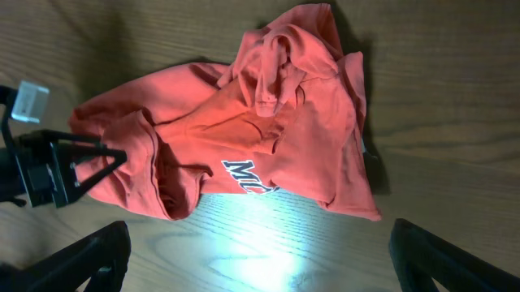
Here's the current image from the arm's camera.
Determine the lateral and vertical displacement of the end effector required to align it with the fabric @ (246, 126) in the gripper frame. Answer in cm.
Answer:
left: 1.5 cm and down: 4.2 cm
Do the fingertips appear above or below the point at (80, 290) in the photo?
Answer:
above
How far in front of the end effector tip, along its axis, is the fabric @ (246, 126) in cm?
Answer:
22.9 cm
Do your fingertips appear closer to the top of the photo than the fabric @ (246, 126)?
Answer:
no
